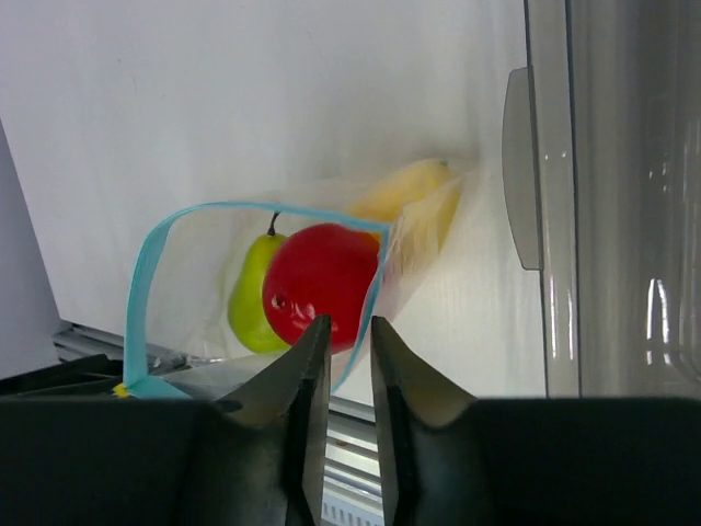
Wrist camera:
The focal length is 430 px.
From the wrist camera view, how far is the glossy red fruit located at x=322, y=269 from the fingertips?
Around 0.070 meters to the glossy red fruit located at x=322, y=269.
